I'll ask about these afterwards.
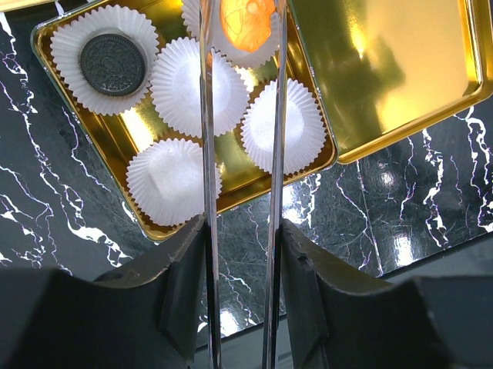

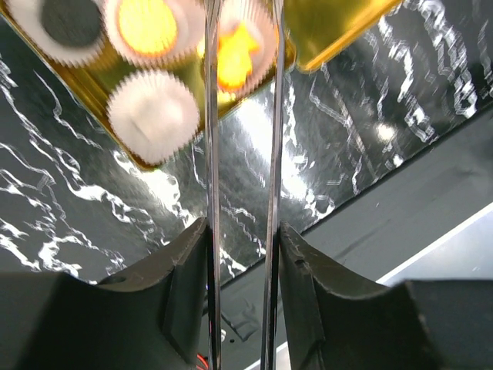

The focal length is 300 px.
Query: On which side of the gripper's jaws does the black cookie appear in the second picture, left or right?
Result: Left.
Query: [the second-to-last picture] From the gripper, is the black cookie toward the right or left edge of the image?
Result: Left.
